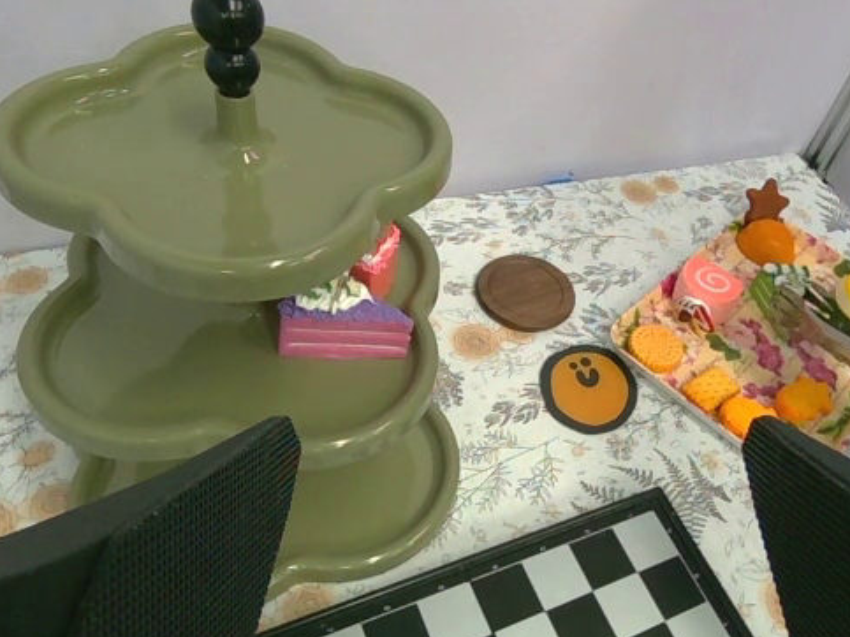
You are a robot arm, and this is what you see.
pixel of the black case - not in this picture
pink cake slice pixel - <340, 322>
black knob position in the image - <227, 32>
